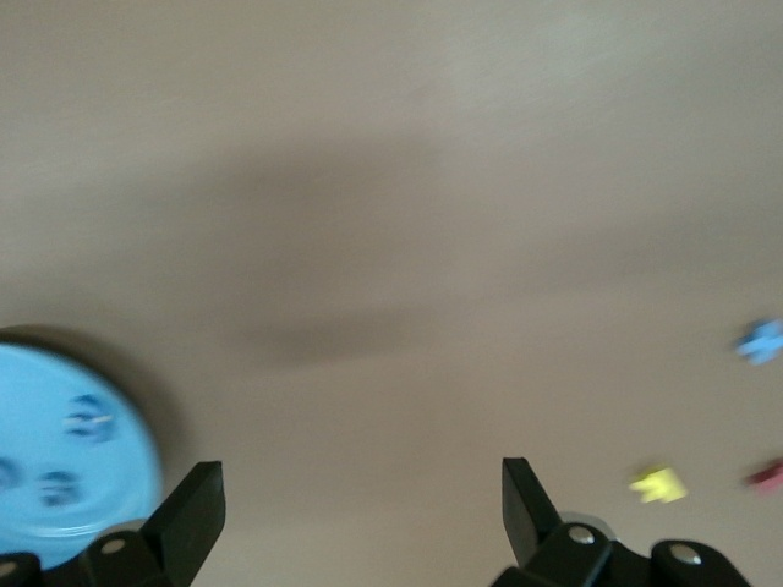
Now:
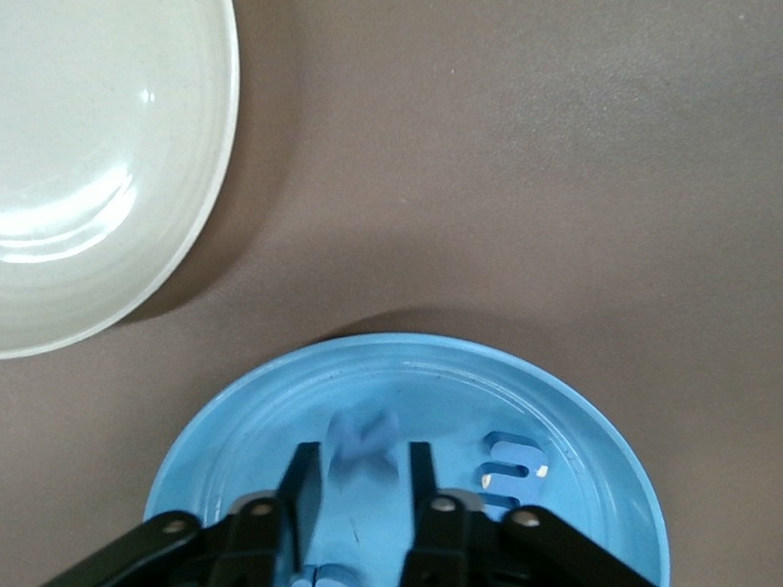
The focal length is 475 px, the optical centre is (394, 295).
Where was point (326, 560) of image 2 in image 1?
out of view
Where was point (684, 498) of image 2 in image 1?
[189, 440]
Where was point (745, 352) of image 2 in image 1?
[209, 369]
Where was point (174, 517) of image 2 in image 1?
on the gripper
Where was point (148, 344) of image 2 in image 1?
out of view
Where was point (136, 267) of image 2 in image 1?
out of view
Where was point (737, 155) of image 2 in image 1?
[189, 268]
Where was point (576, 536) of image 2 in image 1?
on the gripper
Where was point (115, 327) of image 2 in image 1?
out of view
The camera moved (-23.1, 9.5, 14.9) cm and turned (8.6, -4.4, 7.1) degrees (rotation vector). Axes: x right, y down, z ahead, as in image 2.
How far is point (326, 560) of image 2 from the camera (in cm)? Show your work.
In image 1: out of view, so can't triangulate
Depth by eye ≈ 20.1 cm
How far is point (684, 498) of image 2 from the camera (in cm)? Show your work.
In image 1: (189, 440)
Lens distortion: small
Without the rotation = (189, 440) rotated by (-8.6, 4.4, -7.1) degrees = (244, 540)
Shift in x = 244 - 684 = -440 px
Pixels from centre = 244 - 394 = -150 px
Depth = (focal length * move right - pixels from centre * move ahead) / shift = (475 * (-23.1) - (-150) * 14.9) / (-440) = (-10972.5 - (-2235)) / (-440) = -8737.5 / (-440) = 19.9 cm
